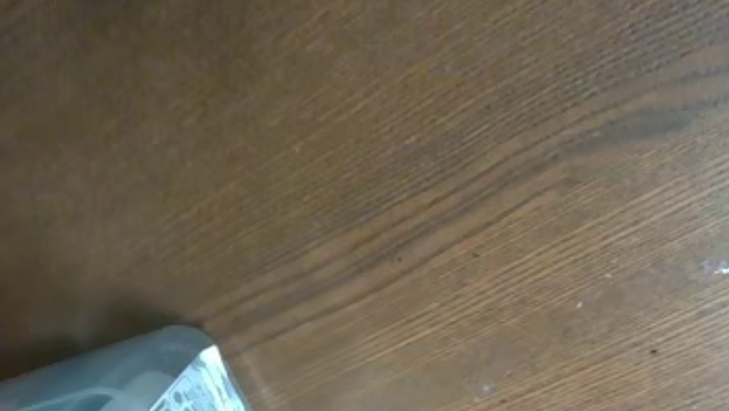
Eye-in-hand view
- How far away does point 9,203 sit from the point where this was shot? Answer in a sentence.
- The camera is separated from point 9,203 by 32cm.
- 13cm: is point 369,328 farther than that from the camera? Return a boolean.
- True
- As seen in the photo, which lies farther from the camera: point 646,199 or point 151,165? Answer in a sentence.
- In this photo, of point 646,199 and point 151,165, the more distant one is point 151,165.
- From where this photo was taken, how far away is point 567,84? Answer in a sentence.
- Point 567,84 sits 25cm from the camera.
